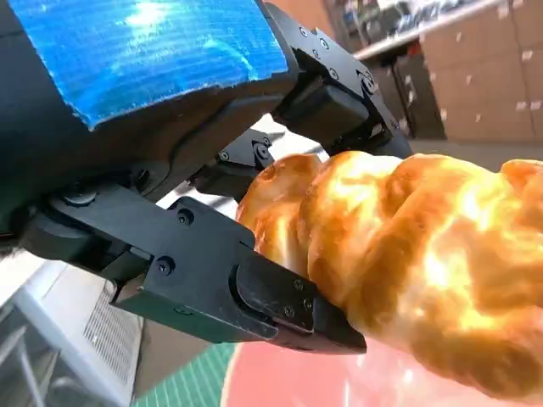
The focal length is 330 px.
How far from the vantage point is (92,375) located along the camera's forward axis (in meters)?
1.059

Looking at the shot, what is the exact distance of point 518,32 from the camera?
5.216ft

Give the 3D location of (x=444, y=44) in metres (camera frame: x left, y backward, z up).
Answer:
(-1.061, -2.010, 0.984)

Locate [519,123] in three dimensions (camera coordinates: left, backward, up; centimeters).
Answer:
(-135.6, -179.0, 44.7)

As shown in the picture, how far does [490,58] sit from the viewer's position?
1772 millimetres

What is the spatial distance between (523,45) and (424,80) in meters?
0.731

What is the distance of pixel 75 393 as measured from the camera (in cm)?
103.4

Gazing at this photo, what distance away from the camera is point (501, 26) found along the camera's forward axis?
1.655m

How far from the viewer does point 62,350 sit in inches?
40.32

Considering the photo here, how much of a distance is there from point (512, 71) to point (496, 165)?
0.485 meters

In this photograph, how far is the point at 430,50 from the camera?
2.123m

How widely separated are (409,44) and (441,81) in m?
0.381

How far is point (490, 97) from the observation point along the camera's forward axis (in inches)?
73.92

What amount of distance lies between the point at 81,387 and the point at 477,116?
2.388m

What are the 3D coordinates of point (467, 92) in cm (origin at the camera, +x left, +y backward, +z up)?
(-120.0, -200.1, 68.5)

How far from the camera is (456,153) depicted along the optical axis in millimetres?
2183

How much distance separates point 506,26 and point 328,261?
2.127m
